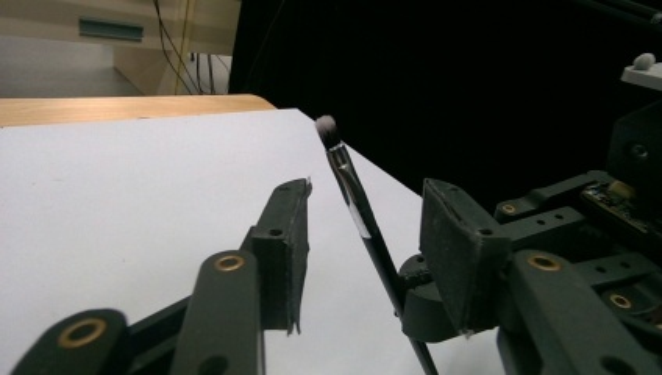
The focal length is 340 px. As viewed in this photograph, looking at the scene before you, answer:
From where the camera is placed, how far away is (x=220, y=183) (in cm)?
36.4

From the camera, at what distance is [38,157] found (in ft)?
0.984

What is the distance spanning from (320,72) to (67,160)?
1.155 metres

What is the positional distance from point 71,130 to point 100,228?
15.1 centimetres

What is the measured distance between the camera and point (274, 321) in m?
0.082

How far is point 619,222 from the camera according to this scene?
0.453ft

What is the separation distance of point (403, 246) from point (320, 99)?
1.101 meters

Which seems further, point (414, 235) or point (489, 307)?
point (414, 235)

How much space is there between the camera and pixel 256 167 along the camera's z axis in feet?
1.357

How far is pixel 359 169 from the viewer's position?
1.673 ft

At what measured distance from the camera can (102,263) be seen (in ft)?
0.789

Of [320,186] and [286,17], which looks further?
[286,17]

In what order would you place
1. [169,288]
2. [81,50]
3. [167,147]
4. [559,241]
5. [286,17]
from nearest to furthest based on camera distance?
[559,241] → [169,288] → [167,147] → [286,17] → [81,50]

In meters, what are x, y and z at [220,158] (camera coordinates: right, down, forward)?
(-0.131, -0.034, 0.402)

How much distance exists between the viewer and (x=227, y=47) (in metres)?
1.669

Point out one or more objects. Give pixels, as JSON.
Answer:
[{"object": "thin black make-up brush", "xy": [353, 199]}]

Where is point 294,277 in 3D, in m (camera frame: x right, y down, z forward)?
(-0.009, 0.022, 0.083)

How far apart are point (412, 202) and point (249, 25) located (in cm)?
119.6
